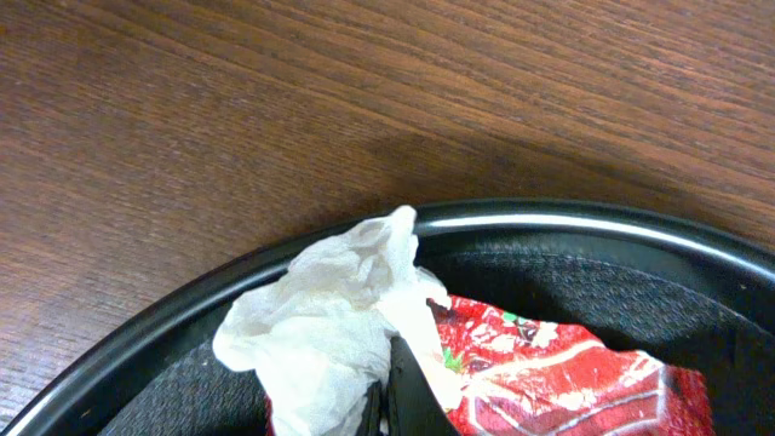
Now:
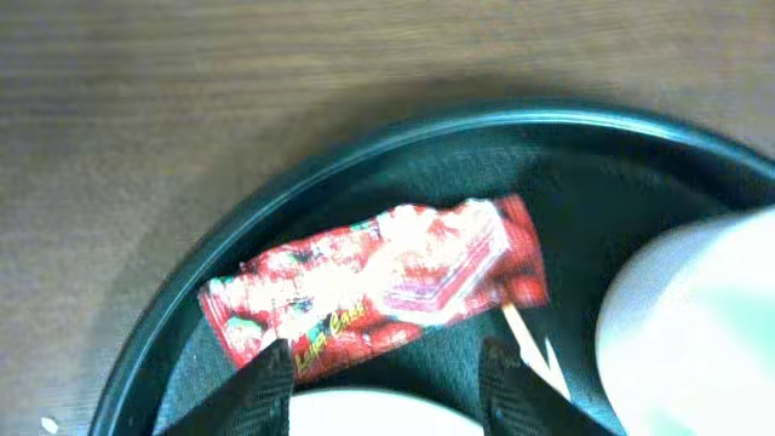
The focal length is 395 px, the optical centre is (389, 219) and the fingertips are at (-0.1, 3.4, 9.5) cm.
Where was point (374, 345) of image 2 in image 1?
out of view
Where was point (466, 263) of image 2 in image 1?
[598, 417]
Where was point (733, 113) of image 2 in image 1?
out of view
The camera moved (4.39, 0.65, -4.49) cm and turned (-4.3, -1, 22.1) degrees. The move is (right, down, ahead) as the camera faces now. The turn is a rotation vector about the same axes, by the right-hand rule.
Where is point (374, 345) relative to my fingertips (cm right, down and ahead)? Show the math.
In image 1: out of view, so can't triangulate
Depth ≈ 15.9 cm
Right of the camera = (x - centre x) × depth / focal length = (374 - 389) × 15.9 / 395 = -0.6 cm
Down from the camera = (y - centre y) × depth / focal length = (345 - 219) × 15.9 / 395 = 5.1 cm
From the fingertips = (right, down, depth) - fingertips = (-0.6, 5.1, 15.9) - (-0.1, 3.4, 9.5) = (-0.5, 1.7, 6.4) cm
Would closing now pinch that exact spot? no
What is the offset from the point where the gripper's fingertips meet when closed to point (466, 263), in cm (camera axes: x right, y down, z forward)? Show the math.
In image 1: (598, 417)
Lens distortion: small
Without the rotation = (598, 417) rotated by (4.3, 1, -22.1) degrees = (654, 292)
Shift in x = 654 - 466 = 188 px
Pixels from centre = 654 - 389 = 265 px
Depth = (focal length × move right - pixels from centre × move ahead) / shift = (395 × 4.39 - 265 × (-4.49)) / 188 = (1734.05 - (-1189.85)) / 188 = 2923.9 / 188 = 15.6 cm
Right of the camera = (x - centre x) × depth / focal length = (466 - 389) × 15.6 / 395 = 3.0 cm
Down from the camera = (y - centre y) × depth / focal length = (263 - 219) × 15.6 / 395 = 1.7 cm
From the fingertips = (right, down, depth) - fingertips = (3.0, 1.7, 15.6) - (-0.1, 3.4, 9.5) = (3.1, -1.7, 6.1) cm
Would closing now pinch that exact spot? no
